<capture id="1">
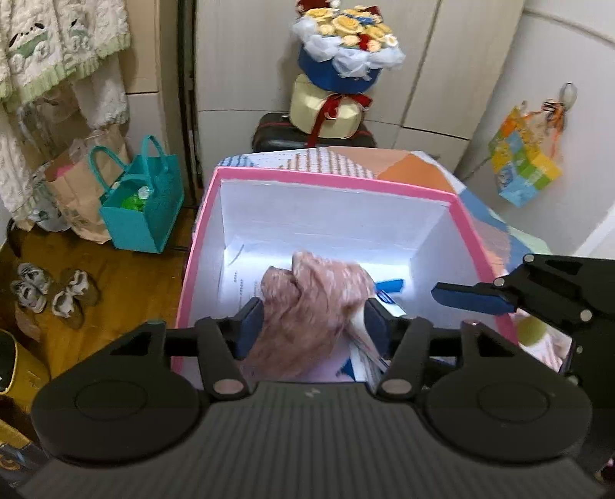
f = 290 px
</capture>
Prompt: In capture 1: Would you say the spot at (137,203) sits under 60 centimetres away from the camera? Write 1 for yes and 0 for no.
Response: 0

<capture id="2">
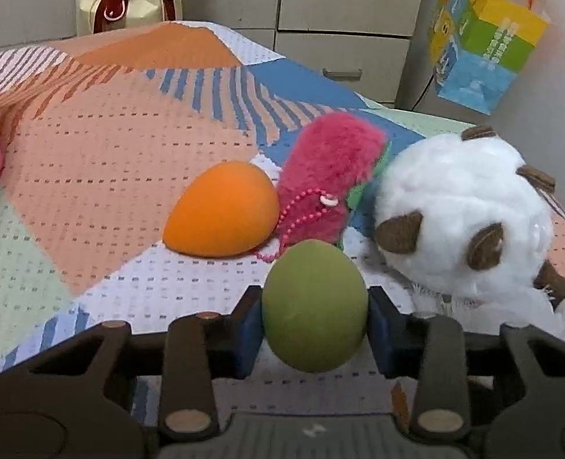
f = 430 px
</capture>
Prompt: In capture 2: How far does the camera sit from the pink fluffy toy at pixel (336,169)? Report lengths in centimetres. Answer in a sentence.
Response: Relative to the camera, the pink fluffy toy at pixel (336,169) sits at a depth of 17.9 centimetres.

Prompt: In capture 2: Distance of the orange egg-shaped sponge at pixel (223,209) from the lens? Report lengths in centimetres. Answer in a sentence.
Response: The orange egg-shaped sponge at pixel (223,209) lies at roughly 17.8 centimetres from the camera.

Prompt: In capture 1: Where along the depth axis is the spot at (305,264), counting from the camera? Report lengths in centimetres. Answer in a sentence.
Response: Judging by eye, the spot at (305,264) is 18.4 centimetres from the camera.

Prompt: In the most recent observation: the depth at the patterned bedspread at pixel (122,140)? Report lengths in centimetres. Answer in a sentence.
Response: Judging by eye, the patterned bedspread at pixel (122,140) is 22.2 centimetres from the camera.

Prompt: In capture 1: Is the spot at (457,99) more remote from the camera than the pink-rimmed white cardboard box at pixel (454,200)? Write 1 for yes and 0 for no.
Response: 1

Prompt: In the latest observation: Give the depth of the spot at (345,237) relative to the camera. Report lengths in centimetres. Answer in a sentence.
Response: Looking through the camera, the spot at (345,237) is about 20.8 centimetres away.

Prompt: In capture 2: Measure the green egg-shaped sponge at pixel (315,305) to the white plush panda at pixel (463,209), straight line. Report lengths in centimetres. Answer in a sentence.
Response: The distance of the green egg-shaped sponge at pixel (315,305) from the white plush panda at pixel (463,209) is about 7.0 centimetres.

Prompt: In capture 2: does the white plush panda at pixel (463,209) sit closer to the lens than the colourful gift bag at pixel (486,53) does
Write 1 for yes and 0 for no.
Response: 1

